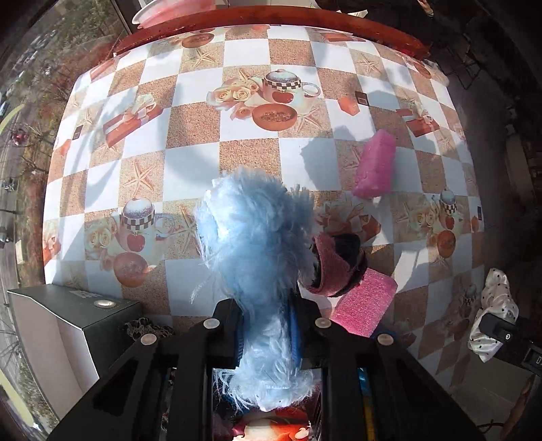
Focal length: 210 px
> What's the range from the camera to the surface at (194, 244), in millimetres? Number only.
203
> I'd like to know how much farther the dark clip located at (335, 265) is than the fluffy light-blue scrunchie located at (254, 231) from where the camera is. I need it in millimetres. Number only.
69
> Tell me how far into the scene the checkered tablecloth located at (196, 135) sits, measured from the camera. I need it in millimetres. Number only.
209
> Compute the depth of the surface at (339, 89) in camera coordinates. I need it in millimetres. Number only.
220
> Let me know whether the surface at (194, 199) is farther from the camera than 430 mm. (yes/no)
no
> For my depth test, please say which of the surface at (131, 365) and the surface at (425, 153) is the farther object.
surface at (425, 153)
> Using depth, how far is the surface at (425, 153) from the dark clip located at (335, 265), in millimetres? Number only.
237
> The surface at (298, 90) — depth, in millimetres? Number only.
217
